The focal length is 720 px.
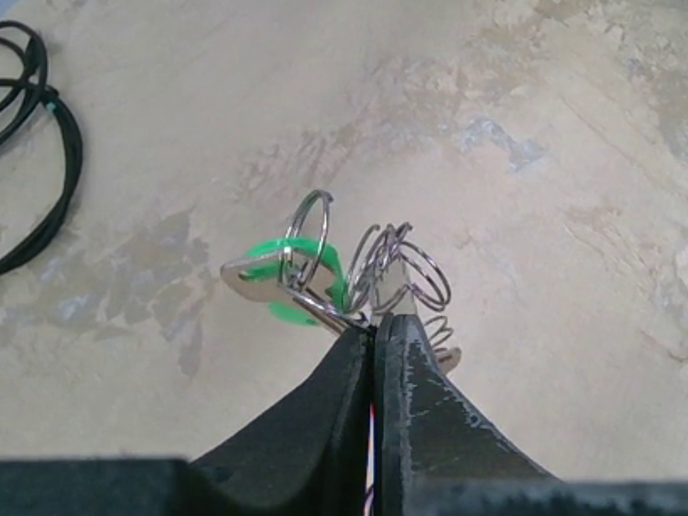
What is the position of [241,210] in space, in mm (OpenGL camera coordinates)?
(-66, 32, -489)

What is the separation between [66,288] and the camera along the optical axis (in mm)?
482

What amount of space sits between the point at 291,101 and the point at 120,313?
0.618 feet

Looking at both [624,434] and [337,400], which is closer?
[337,400]

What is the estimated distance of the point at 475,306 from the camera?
16.83 inches

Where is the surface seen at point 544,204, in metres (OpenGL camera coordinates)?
(0.129, 0.035, -0.452)

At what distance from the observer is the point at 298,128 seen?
51.6 cm

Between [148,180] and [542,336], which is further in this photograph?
[148,180]

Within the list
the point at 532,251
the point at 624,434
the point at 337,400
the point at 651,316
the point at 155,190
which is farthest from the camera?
the point at 155,190

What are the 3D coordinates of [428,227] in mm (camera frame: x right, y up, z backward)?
(54, 20, -459)

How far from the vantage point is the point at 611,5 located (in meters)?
0.524

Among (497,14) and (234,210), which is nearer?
(234,210)

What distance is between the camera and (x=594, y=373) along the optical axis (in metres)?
0.396

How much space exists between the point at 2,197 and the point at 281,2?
25.4 centimetres

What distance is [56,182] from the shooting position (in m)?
0.525

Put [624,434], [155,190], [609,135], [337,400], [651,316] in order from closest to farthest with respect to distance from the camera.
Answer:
[337,400], [624,434], [651,316], [609,135], [155,190]

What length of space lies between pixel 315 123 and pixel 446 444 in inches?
17.54

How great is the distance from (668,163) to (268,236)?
265mm

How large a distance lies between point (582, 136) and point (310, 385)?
1.348 feet

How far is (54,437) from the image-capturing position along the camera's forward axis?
434 mm

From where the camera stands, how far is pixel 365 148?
49.7 cm

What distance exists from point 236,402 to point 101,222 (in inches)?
6.52

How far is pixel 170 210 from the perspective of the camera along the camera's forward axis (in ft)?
1.634
